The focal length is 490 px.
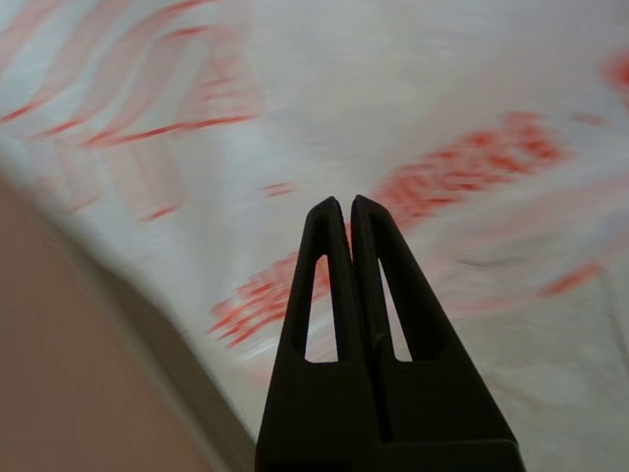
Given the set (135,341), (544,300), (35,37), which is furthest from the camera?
(135,341)

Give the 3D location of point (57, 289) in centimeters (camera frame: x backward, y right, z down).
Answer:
(-34.9, -18.4, 3.8)

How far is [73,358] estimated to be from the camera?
351mm

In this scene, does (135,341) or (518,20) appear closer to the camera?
(518,20)

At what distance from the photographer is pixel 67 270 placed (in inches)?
13.99

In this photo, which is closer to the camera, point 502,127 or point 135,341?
point 502,127

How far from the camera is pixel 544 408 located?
1.014 ft

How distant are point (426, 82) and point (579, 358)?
180mm

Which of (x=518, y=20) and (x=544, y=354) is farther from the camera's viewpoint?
(x=544, y=354)

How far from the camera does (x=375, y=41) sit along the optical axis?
22.5 centimetres

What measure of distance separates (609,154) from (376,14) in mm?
122

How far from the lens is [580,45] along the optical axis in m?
0.205

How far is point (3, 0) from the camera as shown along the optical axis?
18.8 centimetres

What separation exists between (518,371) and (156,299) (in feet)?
0.892

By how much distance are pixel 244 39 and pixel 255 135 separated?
0.148 feet

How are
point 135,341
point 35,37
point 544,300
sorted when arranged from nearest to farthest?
point 35,37 → point 544,300 → point 135,341

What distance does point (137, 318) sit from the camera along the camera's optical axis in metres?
0.389

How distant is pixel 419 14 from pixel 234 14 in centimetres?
8.1

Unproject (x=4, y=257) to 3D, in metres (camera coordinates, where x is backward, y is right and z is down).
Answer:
(-0.323, -0.207, 0.014)

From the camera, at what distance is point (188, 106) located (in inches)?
9.18

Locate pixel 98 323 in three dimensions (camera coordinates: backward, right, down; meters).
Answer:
(-0.369, -0.164, 0.067)

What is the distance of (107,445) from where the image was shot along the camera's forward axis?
36.0 centimetres

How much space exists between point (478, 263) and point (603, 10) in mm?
129
